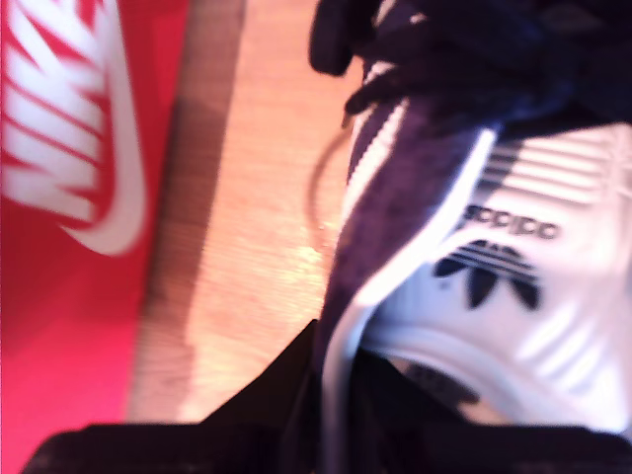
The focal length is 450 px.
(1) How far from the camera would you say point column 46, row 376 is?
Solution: Looks like 147 millimetres.
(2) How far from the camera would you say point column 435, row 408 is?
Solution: Looks like 84 millimetres.
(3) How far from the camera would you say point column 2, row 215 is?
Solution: Looks like 116 millimetres.
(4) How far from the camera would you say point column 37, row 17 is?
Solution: Looks like 112 millimetres.
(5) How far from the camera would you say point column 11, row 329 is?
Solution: Looks like 129 millimetres.
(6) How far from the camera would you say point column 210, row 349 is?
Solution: Looks like 201 millimetres.
